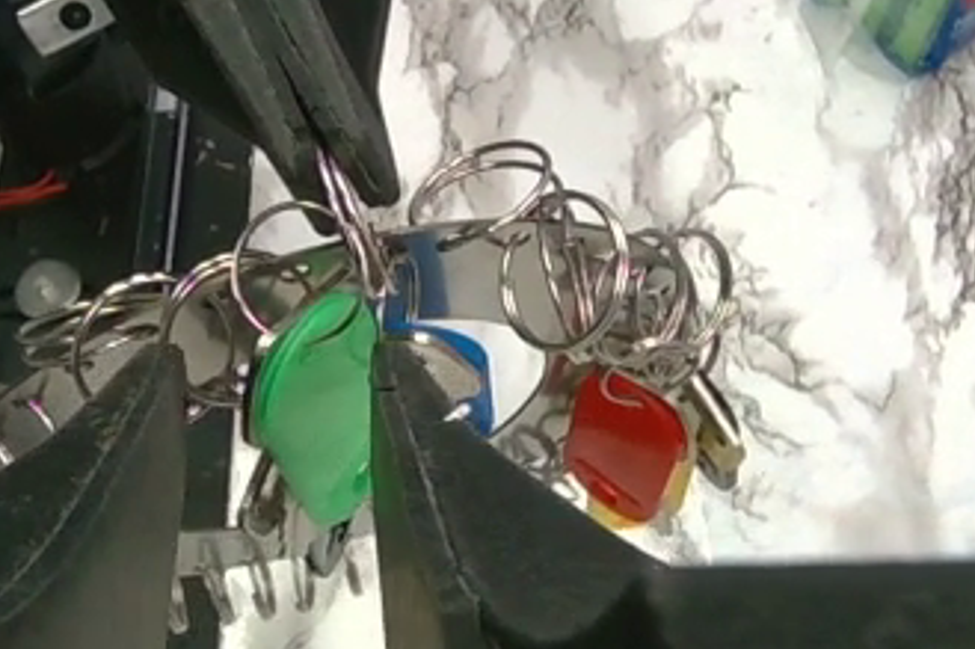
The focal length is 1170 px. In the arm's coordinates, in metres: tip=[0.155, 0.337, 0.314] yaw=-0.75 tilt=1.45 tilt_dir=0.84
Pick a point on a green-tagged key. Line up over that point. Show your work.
Green-tagged key: at (309, 386)
Where the gripper would land: (279, 385)
Gap right in the image ~ 0.004 m
Gap up in the image ~ 0.001 m
Image right, in the arm's axes = (cos(yaw), sin(yaw)) = (cos(-0.75), sin(-0.75)) = (0.732, -0.682)
Image up, in the arm's axes = (-sin(yaw), cos(yaw)) = (0.682, 0.732)
Move = gap right * image right + gap up * image up = 0.004 * (0.732, -0.682) + 0.001 * (0.682, 0.732) = (0.004, -0.002) m
Target = tip + move = (0.155, 0.337) + (0.004, -0.002) = (0.159, 0.335) m
Length of the move = sqrt(0.004**2 + (-0.002)**2) = 0.004 m
Lined up before the move (within 0.02 m)? 0.004 < 0.02, so yes
